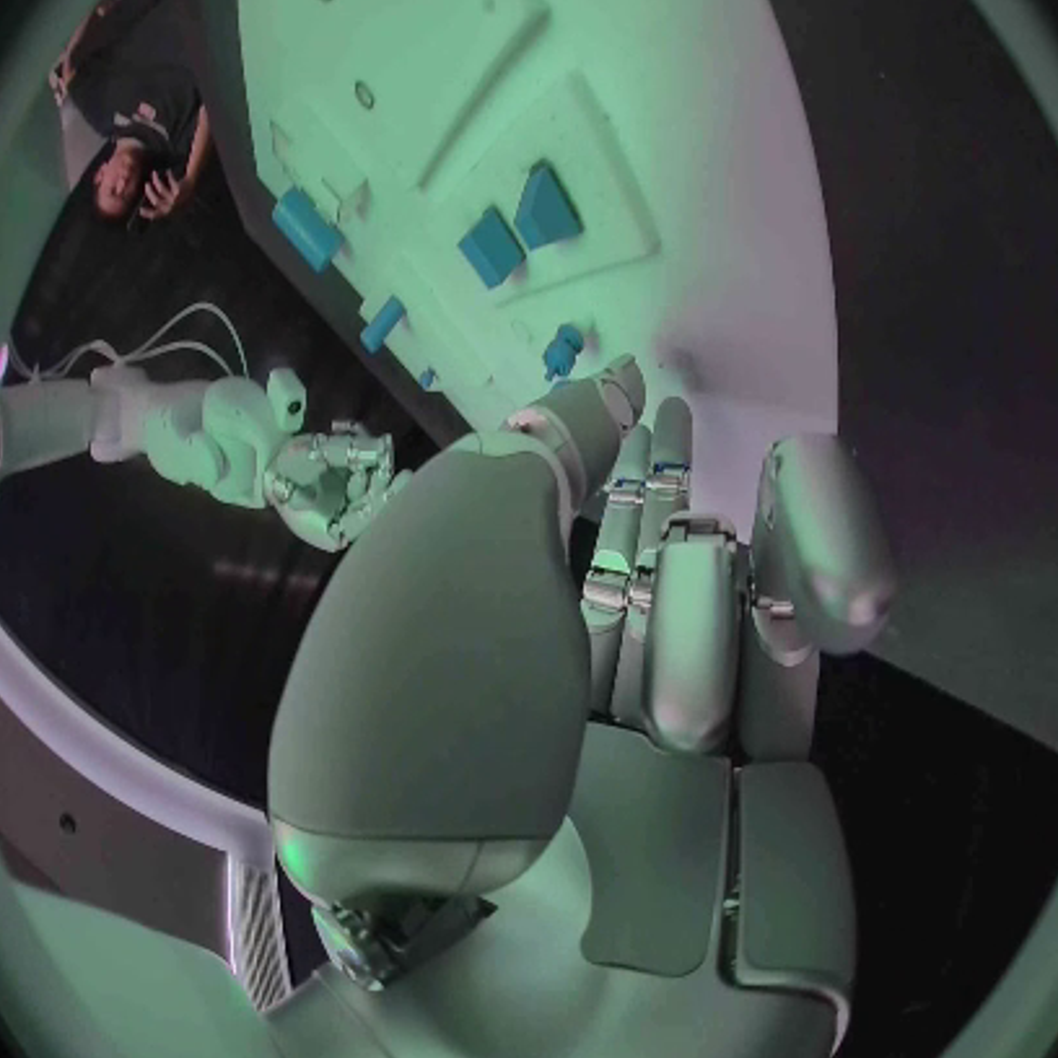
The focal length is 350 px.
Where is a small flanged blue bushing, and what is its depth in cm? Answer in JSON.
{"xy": [491, 247], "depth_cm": 12.2}
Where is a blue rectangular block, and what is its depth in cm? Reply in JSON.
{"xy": [296, 216], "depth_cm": 20.0}
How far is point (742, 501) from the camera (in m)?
0.171
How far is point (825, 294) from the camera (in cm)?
7.1
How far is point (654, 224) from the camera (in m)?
0.093
